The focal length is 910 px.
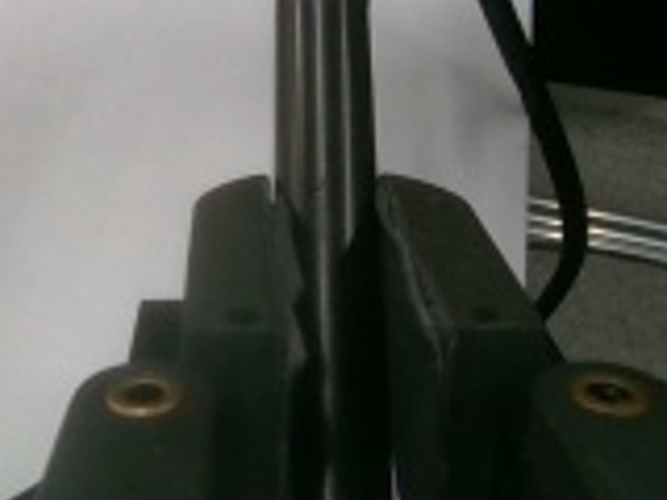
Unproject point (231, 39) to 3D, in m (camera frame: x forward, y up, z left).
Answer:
(0.370, 0.088, 0.043)

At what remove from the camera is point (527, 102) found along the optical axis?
336 millimetres

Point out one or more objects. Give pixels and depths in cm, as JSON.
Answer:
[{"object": "brush", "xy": [323, 239], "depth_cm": 9.5}]

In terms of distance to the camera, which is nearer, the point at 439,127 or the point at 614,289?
the point at 439,127

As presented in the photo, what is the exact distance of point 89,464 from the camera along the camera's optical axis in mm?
62

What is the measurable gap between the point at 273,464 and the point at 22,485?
0.157 meters

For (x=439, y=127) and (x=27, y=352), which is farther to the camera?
(x=439, y=127)

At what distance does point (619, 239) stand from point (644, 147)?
10.32 inches

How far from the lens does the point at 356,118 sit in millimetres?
99

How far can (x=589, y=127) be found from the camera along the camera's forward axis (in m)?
1.477

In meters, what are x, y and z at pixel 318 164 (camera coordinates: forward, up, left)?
(0.097, 0.009, 0.002)

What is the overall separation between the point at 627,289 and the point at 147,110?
1.010 metres

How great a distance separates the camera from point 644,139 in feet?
4.834

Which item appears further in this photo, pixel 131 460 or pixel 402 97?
pixel 402 97

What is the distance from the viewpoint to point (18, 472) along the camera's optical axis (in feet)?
0.704

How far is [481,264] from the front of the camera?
0.086 m

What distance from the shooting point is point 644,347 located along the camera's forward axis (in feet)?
3.790
